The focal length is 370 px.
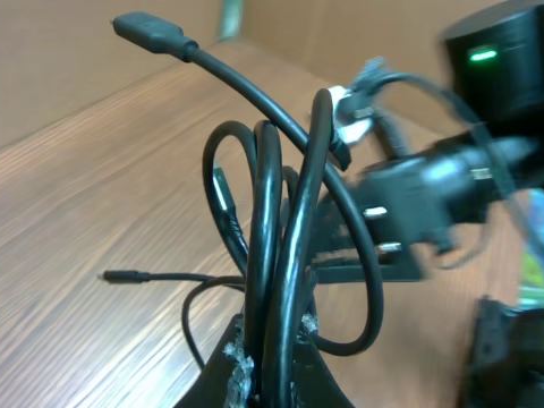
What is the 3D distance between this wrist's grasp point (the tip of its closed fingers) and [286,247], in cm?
2.8

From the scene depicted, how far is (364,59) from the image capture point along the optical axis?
838 millimetres

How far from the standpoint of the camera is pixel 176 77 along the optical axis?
798 millimetres

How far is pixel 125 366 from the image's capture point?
1.330 feet

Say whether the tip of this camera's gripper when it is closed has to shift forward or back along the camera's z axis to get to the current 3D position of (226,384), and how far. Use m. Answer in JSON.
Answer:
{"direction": "back", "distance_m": 0.034}

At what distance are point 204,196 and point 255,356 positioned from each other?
52.5 cm

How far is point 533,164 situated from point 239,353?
0.828ft

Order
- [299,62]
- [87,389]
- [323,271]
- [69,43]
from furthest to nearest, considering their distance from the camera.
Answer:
[299,62] > [69,43] > [87,389] > [323,271]

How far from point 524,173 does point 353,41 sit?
2.230 feet

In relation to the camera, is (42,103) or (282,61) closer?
(42,103)

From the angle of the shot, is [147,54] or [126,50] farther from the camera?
[147,54]

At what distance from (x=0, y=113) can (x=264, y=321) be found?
643 millimetres

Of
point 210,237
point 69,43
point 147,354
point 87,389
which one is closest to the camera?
point 87,389

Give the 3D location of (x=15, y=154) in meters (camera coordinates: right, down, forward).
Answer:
(-0.402, -0.077, 0.576)

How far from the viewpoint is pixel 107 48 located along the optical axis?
658 millimetres

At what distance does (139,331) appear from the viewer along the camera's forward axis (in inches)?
17.06

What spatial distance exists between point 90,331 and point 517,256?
671mm

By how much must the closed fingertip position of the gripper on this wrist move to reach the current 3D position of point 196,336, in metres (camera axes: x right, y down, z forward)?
(-0.090, 0.125, 0.347)

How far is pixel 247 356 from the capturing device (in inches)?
3.06

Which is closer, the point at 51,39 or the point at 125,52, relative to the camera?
the point at 51,39

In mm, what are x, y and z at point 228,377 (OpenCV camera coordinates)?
(-7, 30, 63)

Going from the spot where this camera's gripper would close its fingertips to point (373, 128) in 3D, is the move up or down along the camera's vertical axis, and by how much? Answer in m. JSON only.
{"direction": "up", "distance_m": 0.086}

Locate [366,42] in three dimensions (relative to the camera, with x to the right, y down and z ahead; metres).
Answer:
(0.210, -0.358, 0.813)

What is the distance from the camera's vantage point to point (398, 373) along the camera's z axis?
45.7cm

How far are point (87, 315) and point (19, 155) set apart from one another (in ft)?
1.009

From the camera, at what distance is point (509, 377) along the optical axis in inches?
13.72

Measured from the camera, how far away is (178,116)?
714 millimetres
